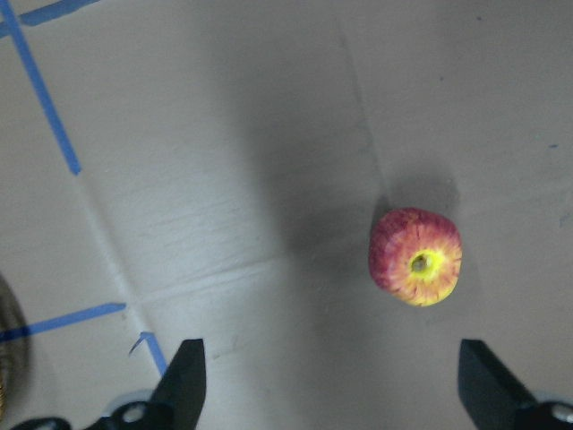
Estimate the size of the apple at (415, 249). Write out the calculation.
Physical size: about 6.5 cm
Endpoints: (408, 303), (421, 209)
Apparent size = sqrt((421 - 408)^2 + (303 - 209)^2) = 95 px
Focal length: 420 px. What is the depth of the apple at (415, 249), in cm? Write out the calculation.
Depth = focal length * physical size / apparent size = 420 * 6.5 / 95 = 28.7 cm
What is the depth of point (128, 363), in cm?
37.4
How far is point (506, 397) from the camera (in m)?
0.11
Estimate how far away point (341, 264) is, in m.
0.35
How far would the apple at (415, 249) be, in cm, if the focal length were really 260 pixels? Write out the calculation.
Depth = focal length * physical size / apparent size = 260 * 6.5 / 95 = 17.8 cm
